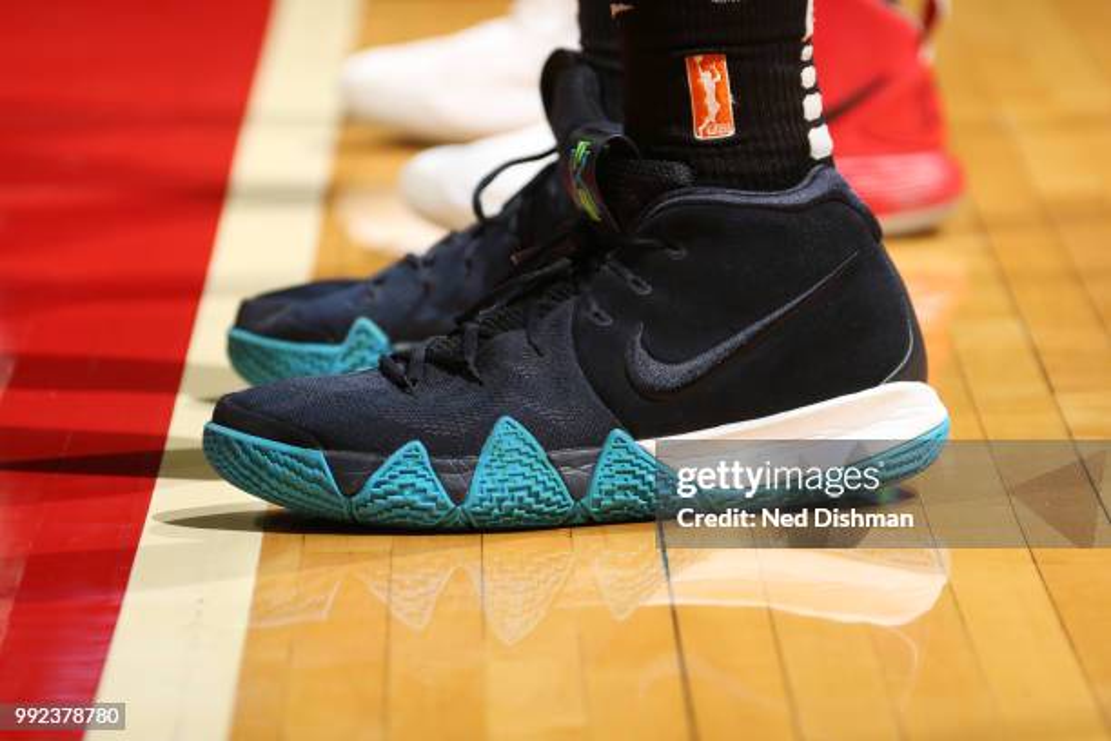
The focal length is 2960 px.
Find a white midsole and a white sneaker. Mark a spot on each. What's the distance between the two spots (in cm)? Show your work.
White midsole: pixel (839, 420), depth ≈ 116.1 cm
White sneaker: pixel (463, 173), depth ≈ 148.4 cm
Offset in the image plane ≈ 19.7 cm
Depth offset = 148.4 − 116.1 = 32.3 cm
Distance = √(offset in the image plane² + depth offset²) = √(19.7² + 32.3²) = 37.8 cm
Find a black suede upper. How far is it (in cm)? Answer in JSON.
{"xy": [672, 320], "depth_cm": 115.2}
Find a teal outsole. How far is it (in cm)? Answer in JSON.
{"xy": [494, 484], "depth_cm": 115.1}
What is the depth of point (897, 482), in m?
1.185
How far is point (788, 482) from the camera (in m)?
1.163
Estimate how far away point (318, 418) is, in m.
1.149
